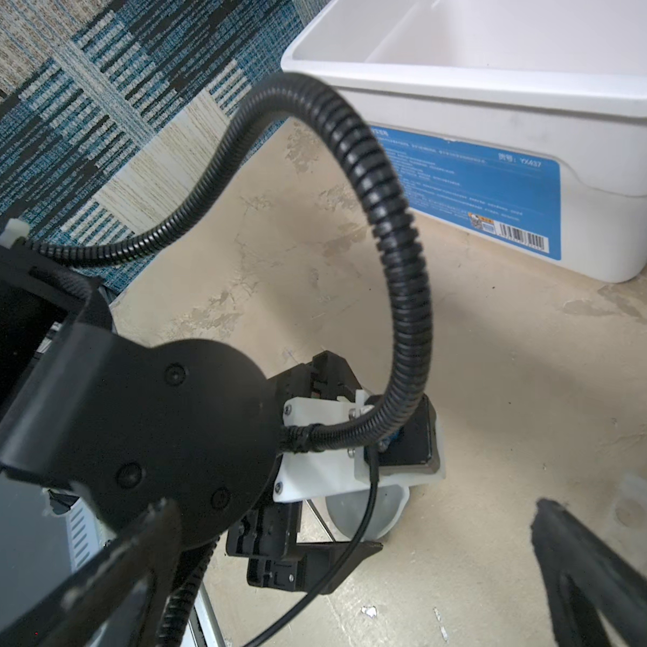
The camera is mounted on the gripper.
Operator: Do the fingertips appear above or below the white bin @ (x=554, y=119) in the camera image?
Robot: Below.
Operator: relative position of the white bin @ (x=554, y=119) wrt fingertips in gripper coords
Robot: Right 4.2 inches, up 3.5 inches, forward 5.9 inches.
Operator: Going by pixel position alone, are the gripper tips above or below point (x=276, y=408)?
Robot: Below.
